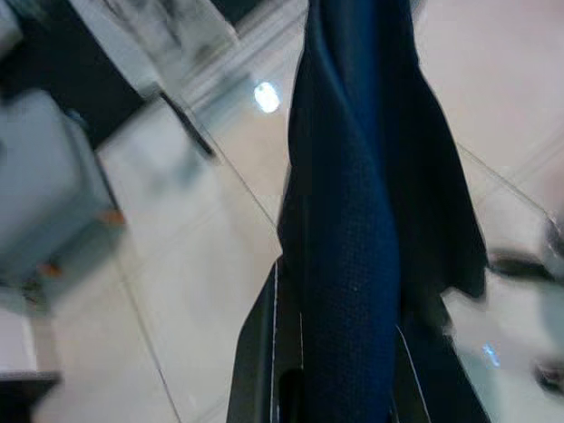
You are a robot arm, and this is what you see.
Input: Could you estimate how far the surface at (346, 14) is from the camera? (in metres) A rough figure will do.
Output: 0.07
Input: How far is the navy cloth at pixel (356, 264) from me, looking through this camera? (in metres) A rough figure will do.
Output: 0.06
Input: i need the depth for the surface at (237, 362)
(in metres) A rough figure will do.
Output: 0.07
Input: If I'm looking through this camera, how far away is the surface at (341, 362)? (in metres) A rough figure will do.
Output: 0.06
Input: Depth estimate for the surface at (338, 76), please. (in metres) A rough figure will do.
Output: 0.07
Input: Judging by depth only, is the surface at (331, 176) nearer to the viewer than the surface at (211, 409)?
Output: Yes.
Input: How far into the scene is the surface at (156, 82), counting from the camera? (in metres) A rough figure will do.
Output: 0.93
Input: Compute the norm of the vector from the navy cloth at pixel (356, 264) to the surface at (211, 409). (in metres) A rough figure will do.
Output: 1.05
